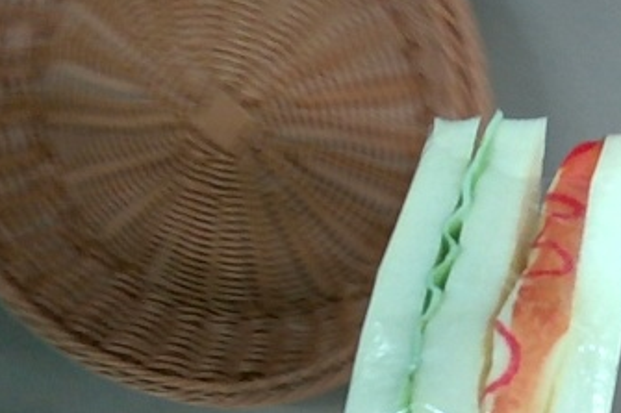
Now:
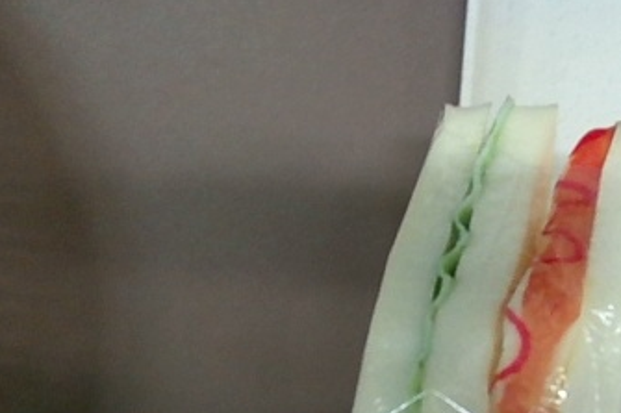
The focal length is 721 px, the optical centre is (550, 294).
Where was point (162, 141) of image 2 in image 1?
hidden
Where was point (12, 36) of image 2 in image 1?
[549, 67]
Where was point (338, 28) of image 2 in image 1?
out of view
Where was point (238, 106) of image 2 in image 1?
out of view
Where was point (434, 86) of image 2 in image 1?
out of view
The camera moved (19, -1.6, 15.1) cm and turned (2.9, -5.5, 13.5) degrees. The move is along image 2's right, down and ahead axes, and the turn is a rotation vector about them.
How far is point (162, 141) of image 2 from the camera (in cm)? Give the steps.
Match in image 1: hidden, so can't triangulate
Estimated depth ≈ 24.3 cm
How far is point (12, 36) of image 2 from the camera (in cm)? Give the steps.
Match in image 1: (549, 67)
Lens distortion: small
Corrected for the turn = (549, 67) rotated by (-2.9, 5.5, -13.5) degrees = (569, 104)
Parallax in x = 569 - 12 = 557 px
Pixels from centre = 569 - 550 = 19 px
Depth = (focal length · move right - pixels from centre · move ahead) / parallax = (721 · 19 - 19 · 15.1) / 557 = (13699 - 286.9) / 557 = 13412.1 / 557 = 24.1 cm
